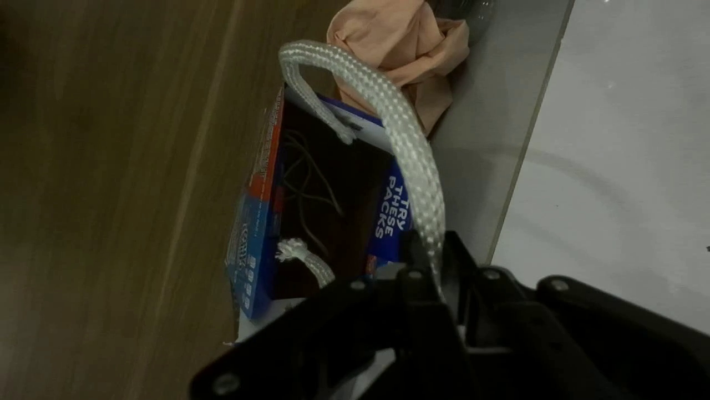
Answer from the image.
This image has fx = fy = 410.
<question>is the spot at 221,210 nearer to camera compared to the spot at 624,266
Reply YES or NO.</question>
<answer>NO</answer>
<question>is the spot at 654,223 nearer to camera compared to the spot at 495,92
Reply YES or NO.</question>
<answer>YES</answer>
<question>Measure the straight-line distance from the spot at 219,95 to the spot at 495,92. A rough figure will do. Tell me briefly.</question>
<answer>15in</answer>
